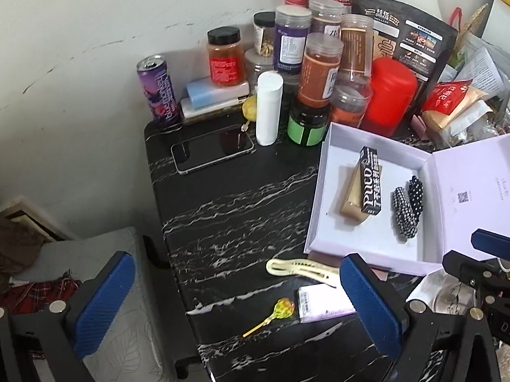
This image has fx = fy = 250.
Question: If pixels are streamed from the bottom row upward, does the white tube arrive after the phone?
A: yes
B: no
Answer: A: yes

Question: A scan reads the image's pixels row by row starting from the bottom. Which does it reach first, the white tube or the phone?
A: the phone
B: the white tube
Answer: A: the phone

